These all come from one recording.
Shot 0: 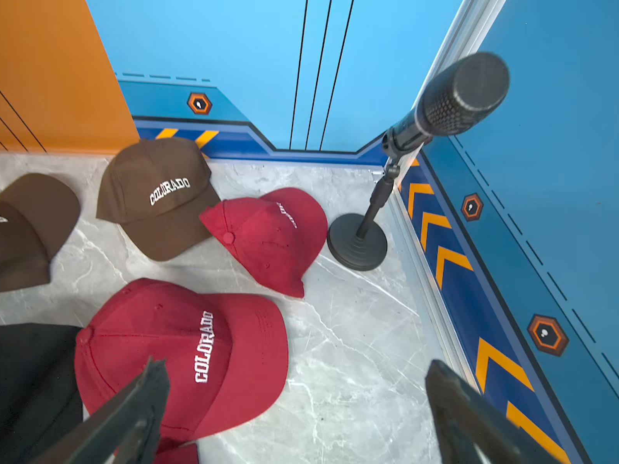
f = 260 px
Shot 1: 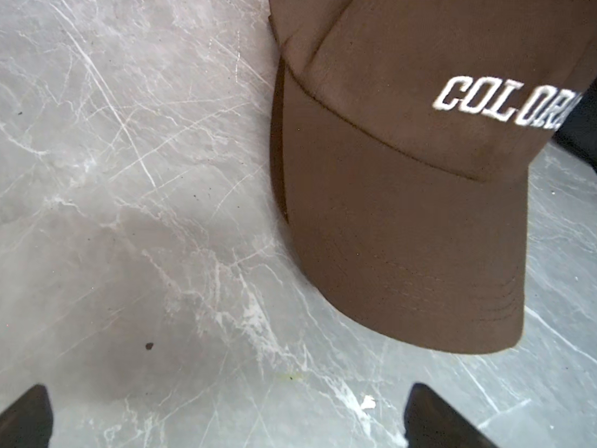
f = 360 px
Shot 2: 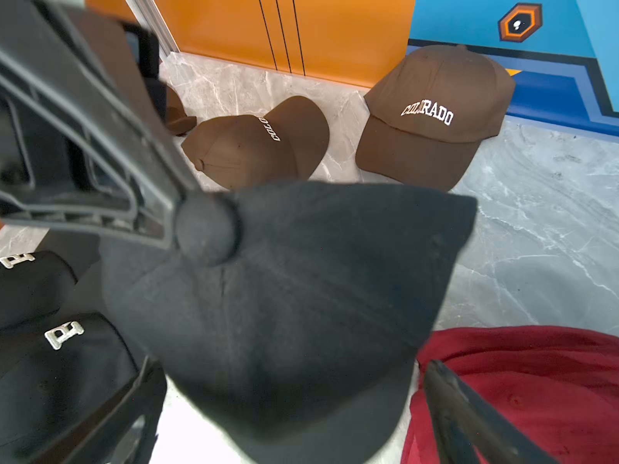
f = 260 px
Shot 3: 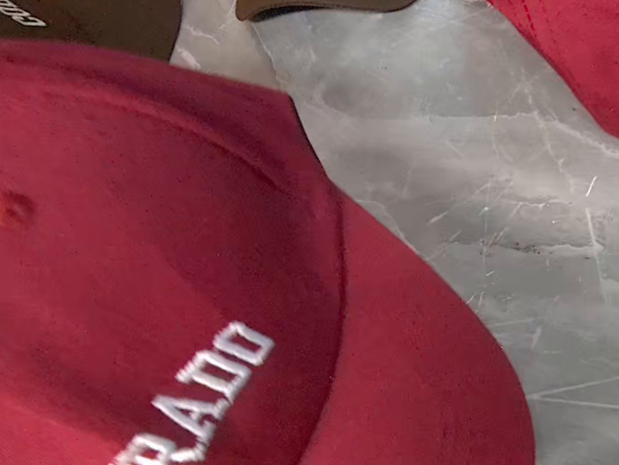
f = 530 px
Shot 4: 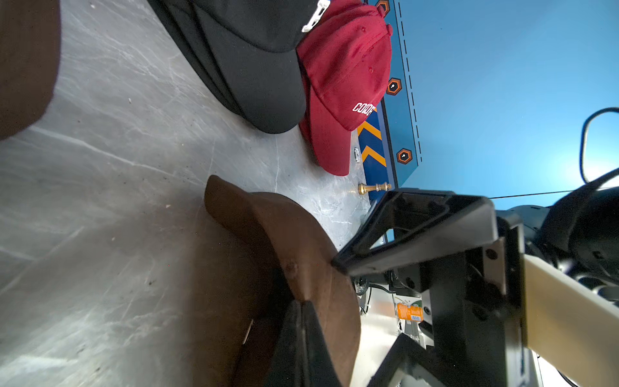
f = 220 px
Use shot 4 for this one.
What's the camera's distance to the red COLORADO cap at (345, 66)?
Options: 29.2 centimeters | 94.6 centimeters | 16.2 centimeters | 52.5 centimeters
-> 29.2 centimeters
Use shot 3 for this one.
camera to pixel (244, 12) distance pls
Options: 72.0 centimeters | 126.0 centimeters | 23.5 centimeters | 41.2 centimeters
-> 41.2 centimeters
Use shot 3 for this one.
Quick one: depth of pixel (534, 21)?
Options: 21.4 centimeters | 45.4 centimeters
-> 21.4 centimeters
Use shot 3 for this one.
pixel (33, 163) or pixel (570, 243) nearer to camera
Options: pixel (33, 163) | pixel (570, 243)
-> pixel (33, 163)
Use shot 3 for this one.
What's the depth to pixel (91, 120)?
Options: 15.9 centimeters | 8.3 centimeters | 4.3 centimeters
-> 15.9 centimeters
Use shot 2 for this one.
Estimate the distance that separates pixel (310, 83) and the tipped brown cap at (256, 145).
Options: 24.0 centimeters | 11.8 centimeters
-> 24.0 centimeters
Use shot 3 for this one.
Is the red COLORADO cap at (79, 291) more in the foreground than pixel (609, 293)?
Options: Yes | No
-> Yes
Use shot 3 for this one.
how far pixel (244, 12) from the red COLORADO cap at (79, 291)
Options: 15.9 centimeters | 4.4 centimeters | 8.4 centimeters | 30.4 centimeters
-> 30.4 centimeters
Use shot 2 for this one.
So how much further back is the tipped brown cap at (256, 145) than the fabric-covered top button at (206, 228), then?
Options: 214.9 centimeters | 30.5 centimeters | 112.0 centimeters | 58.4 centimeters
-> 30.5 centimeters
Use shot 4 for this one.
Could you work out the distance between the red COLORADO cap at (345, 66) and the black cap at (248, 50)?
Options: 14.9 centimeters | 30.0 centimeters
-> 14.9 centimeters
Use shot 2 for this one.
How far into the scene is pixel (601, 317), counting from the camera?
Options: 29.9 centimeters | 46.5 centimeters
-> 29.9 centimeters
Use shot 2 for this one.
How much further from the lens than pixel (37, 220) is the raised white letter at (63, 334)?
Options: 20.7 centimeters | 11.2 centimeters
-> 20.7 centimeters
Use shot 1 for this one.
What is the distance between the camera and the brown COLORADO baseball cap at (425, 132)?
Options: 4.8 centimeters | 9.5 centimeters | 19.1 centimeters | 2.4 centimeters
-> 19.1 centimeters
